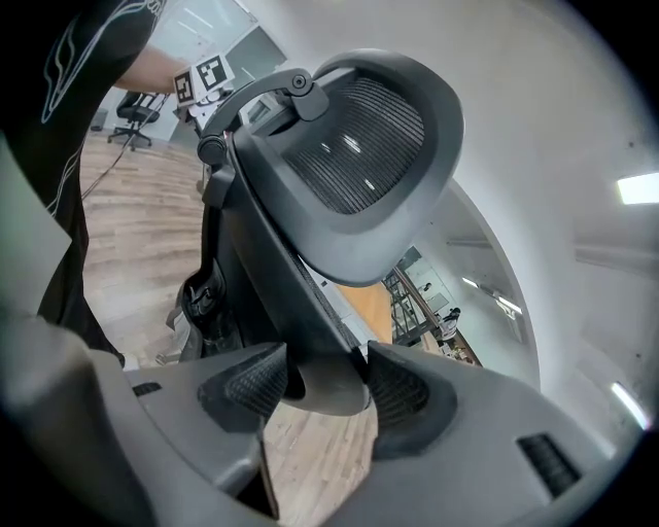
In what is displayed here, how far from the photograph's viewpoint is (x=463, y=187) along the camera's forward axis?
1356 mm

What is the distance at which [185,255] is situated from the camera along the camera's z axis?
101.3cm

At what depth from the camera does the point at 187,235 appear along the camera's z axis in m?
1.131

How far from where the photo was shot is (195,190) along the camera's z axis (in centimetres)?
150.4

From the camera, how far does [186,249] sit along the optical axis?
3.437 feet
